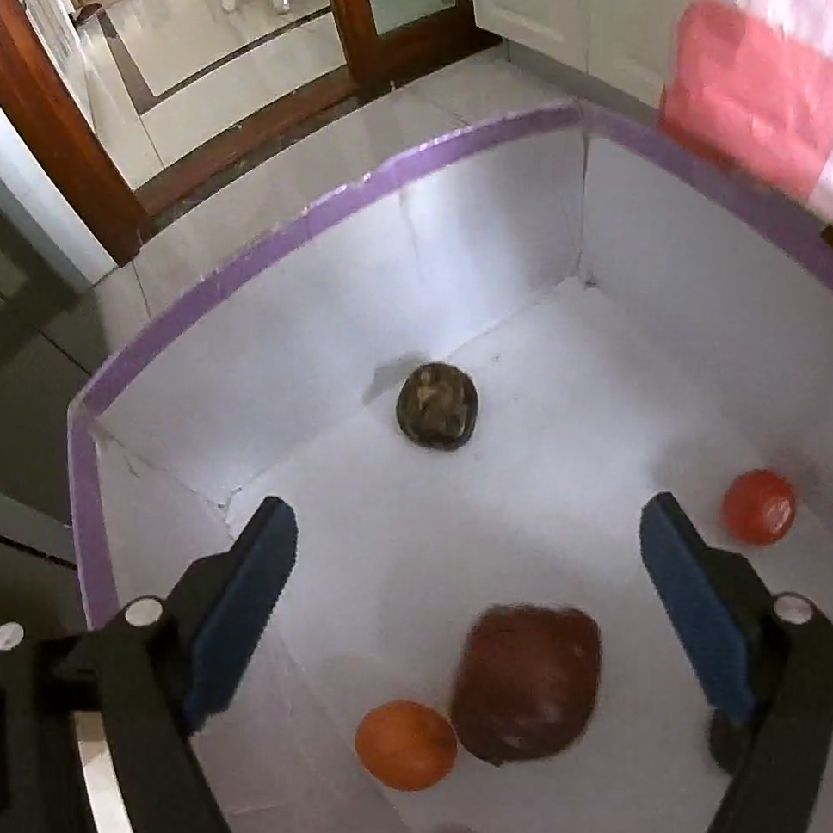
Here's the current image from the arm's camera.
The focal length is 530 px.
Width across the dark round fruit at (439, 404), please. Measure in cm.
It measures about 3.8 cm.

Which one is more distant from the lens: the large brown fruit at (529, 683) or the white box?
My answer is the white box.

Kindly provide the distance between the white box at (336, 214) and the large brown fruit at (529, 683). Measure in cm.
approx 18.7 cm

